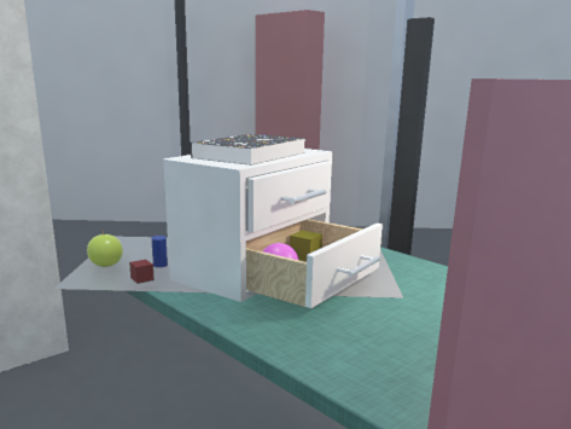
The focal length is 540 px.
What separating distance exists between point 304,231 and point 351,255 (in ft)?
0.649

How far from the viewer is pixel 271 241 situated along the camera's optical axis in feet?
3.618

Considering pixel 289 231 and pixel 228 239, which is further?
pixel 289 231

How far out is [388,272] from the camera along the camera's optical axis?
113.4 cm

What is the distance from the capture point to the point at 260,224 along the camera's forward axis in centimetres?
96.0

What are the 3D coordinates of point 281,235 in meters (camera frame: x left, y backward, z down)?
(0.008, -1.132, 0.044)

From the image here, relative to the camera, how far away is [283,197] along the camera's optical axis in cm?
99.8

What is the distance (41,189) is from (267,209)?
126.0 cm

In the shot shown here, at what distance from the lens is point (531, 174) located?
1.781ft

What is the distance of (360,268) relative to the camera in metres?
0.958

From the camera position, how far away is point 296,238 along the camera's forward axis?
3.731 ft

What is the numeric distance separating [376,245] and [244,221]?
29.2cm

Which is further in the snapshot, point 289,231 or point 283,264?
point 289,231

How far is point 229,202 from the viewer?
93.6cm

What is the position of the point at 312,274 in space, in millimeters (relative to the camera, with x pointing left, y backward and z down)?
(-44, -892, 100)

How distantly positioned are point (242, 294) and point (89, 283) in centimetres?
31.0
